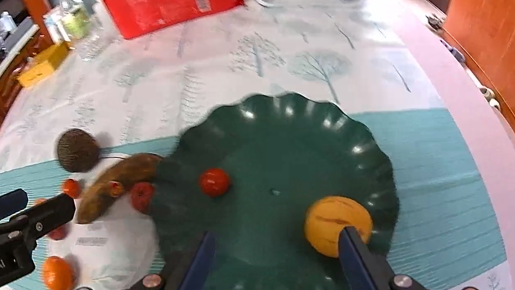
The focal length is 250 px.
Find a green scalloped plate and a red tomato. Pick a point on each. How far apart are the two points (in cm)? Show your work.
Green scalloped plate: pixel (275, 223), depth ≈ 23.4 cm
Red tomato: pixel (214, 182), depth ≈ 23.9 cm
Offset in the image plane ≈ 7.1 cm
Depth offset = 23.9 − 23.4 = 0.5 cm
Distance = √(offset in the image plane² + depth offset²) = √(7.1² + 0.5²) = 7.1 cm
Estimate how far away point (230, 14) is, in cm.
46.7
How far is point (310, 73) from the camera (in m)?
0.347
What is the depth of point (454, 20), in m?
1.416
